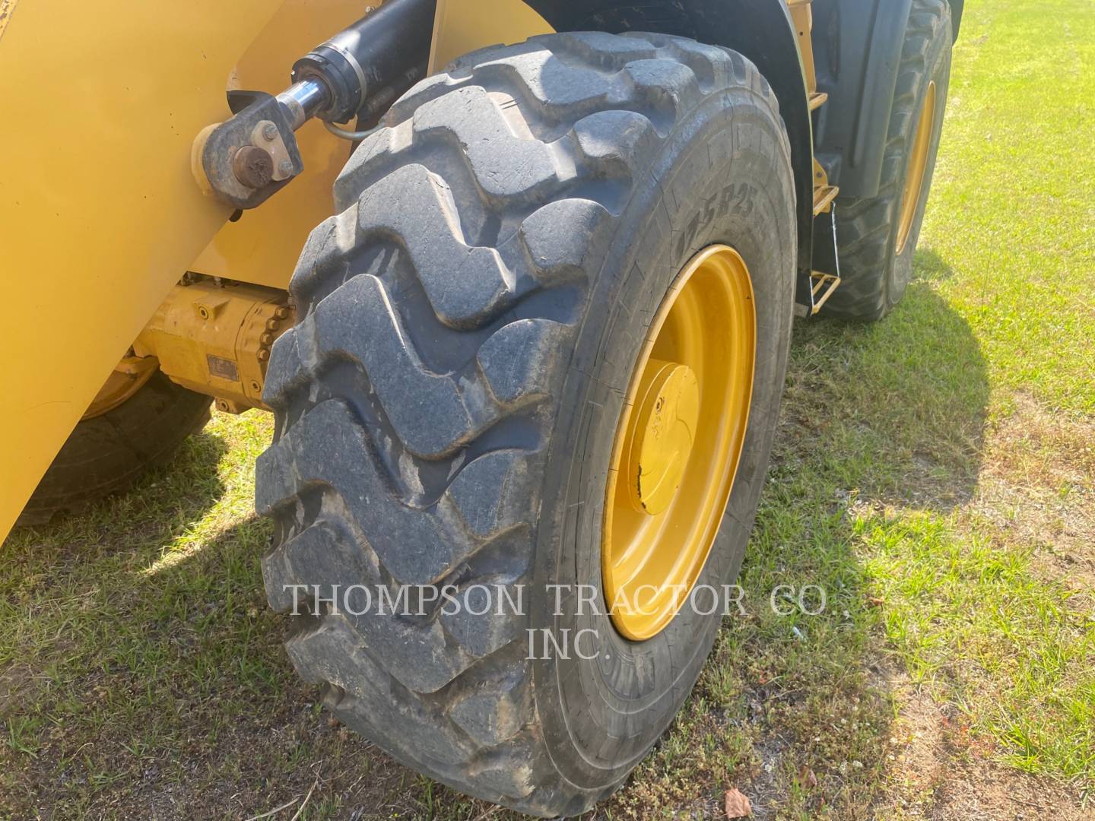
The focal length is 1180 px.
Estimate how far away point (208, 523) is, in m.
3.422
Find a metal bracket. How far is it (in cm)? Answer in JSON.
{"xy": [248, 152], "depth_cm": 193.9}
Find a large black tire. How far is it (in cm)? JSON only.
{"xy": [117, 448], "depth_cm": 335.8}
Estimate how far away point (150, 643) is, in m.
2.957
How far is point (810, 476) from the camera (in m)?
3.498
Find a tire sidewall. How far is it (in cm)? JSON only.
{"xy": [636, 280], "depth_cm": 199.2}
